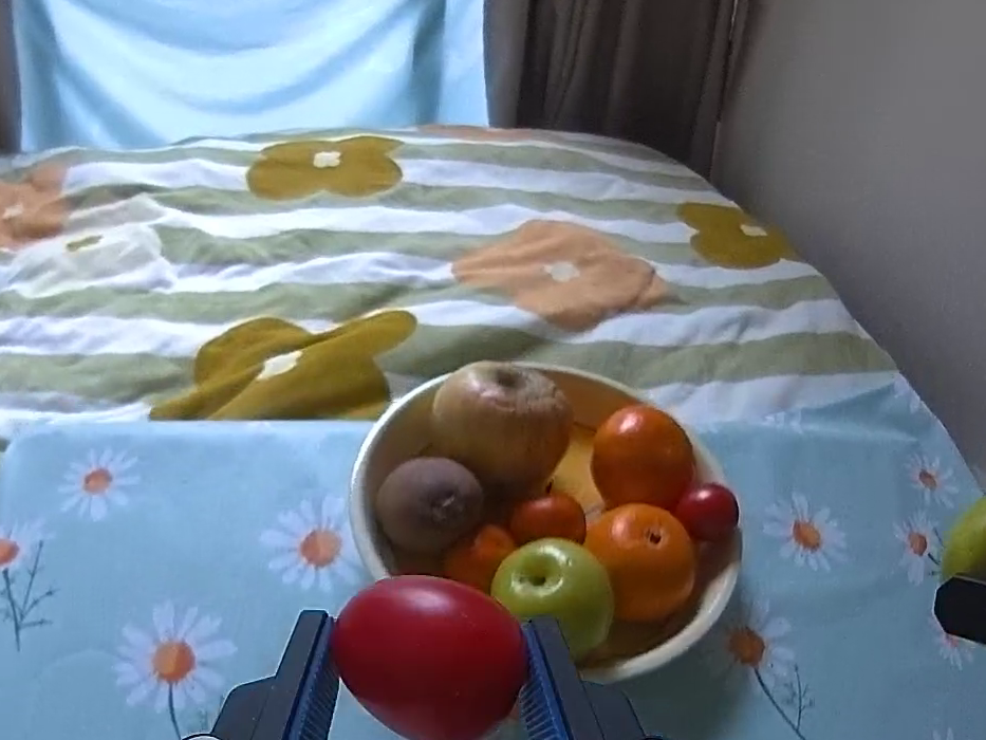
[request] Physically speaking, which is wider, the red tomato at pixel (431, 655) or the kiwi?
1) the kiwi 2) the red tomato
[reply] 1)
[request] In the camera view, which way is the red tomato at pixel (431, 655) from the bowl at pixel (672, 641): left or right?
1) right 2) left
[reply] 2)
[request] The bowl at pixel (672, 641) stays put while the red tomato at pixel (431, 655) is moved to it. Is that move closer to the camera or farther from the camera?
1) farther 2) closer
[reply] 1)
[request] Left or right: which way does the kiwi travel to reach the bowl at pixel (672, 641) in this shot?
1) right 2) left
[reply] 1)
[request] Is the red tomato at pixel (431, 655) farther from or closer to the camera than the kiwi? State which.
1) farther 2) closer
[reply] 2)
